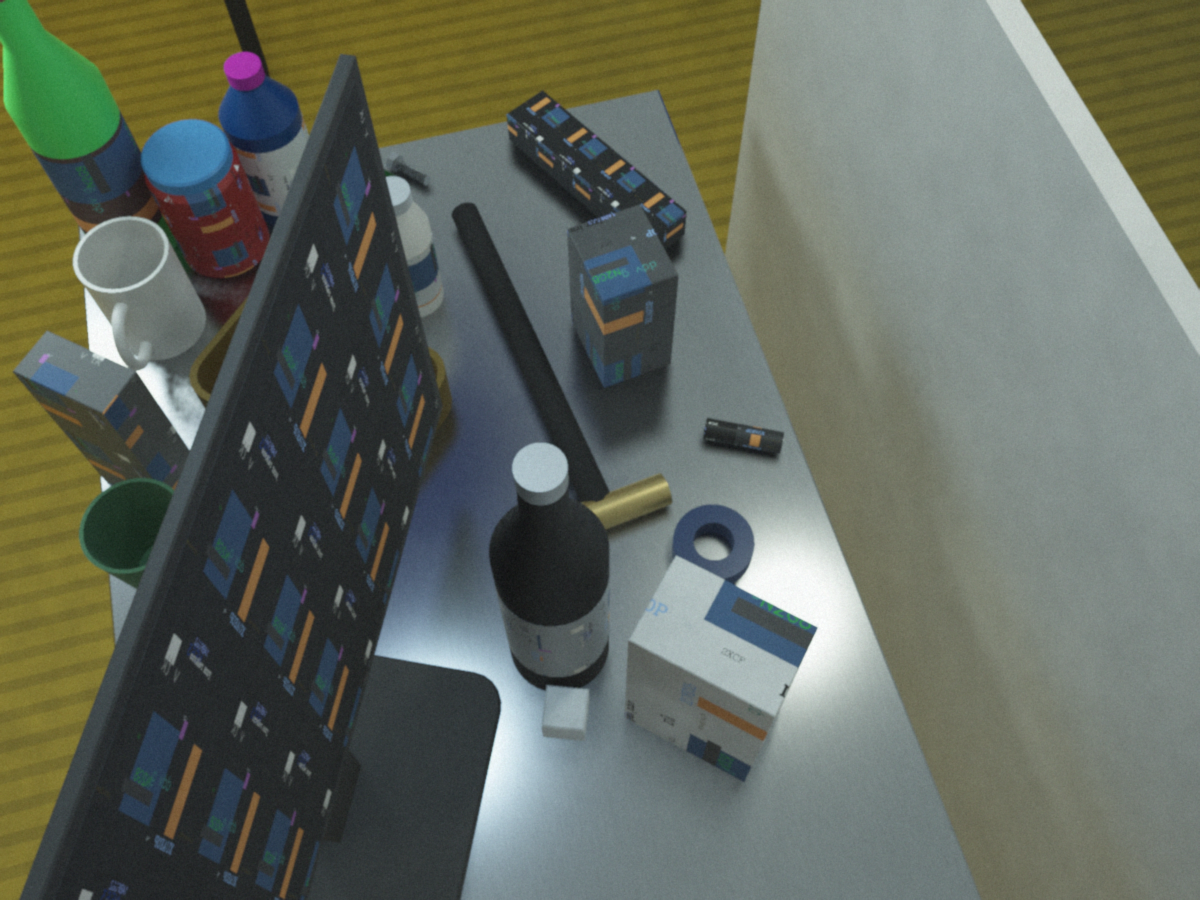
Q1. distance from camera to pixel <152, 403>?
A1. The photo places pixel <152, 403> at a depth of 0.85 m.

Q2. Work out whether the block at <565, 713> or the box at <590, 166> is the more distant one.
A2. Of the block at <565, 713> and the box at <590, 166>, the more remote from the camera is the box.

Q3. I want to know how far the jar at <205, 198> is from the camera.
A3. The distance from the camera to the jar at <205, 198> is 0.97 m.

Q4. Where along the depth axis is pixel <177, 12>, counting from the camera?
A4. From where the picture was taken, pixel <177, 12> is about 2.39 m away.

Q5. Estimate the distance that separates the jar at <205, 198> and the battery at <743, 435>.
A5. The distance from the jar at <205, 198> to the battery at <743, 435> is 0.48 m.

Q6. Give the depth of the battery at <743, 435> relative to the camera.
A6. The battery at <743, 435> has a depth from the camera of 0.97 m.

